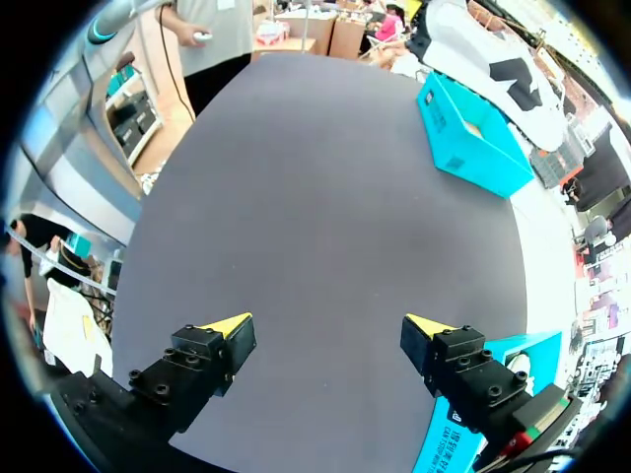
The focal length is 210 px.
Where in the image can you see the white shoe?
(492, 58)

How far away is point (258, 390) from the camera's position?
24.2 centimetres

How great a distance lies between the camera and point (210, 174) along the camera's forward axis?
1.161 ft

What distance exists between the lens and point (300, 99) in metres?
0.47

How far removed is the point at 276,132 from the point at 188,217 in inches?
10.35

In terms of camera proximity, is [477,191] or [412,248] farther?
[477,191]

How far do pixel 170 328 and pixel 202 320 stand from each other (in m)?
0.07

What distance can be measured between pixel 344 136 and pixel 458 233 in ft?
1.10

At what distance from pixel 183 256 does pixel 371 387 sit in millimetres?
378

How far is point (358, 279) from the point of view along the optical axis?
0.33m

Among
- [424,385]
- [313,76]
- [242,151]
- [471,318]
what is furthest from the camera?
[313,76]

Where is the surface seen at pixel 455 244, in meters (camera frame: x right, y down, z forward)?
(0.261, 0.005, 0.376)

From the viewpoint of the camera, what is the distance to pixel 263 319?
0.28 m

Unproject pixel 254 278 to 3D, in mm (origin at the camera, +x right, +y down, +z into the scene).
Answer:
(-114, 55, 302)

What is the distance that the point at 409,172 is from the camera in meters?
0.42

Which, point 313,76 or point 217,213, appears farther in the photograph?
point 313,76

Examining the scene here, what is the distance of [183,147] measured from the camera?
37.0 centimetres

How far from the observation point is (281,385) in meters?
0.25
